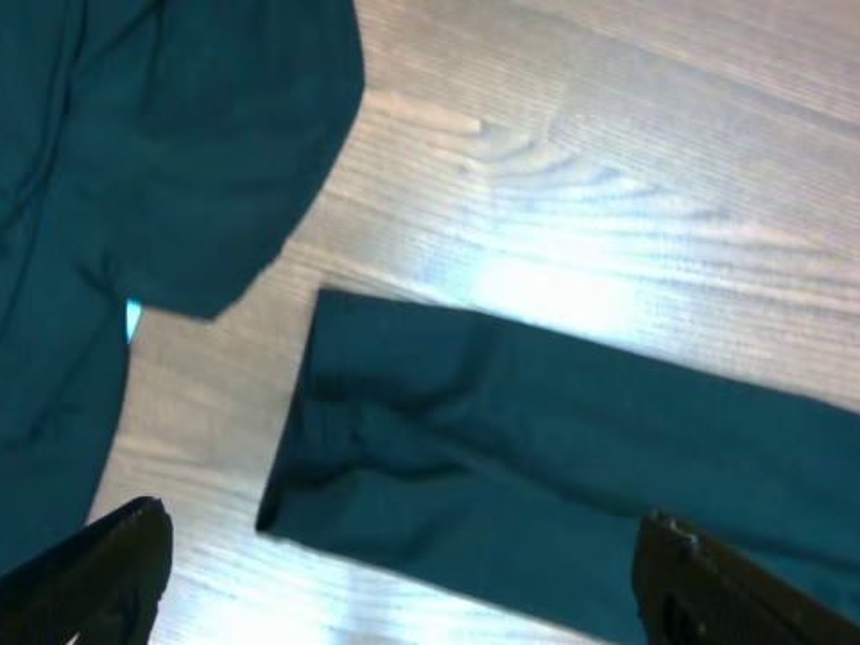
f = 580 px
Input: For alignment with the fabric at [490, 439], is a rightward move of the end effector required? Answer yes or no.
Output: Yes
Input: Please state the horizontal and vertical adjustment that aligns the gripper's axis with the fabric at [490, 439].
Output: Right: 57 millimeters; down: 173 millimeters
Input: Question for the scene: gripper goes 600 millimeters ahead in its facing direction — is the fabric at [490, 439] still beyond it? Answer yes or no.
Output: No
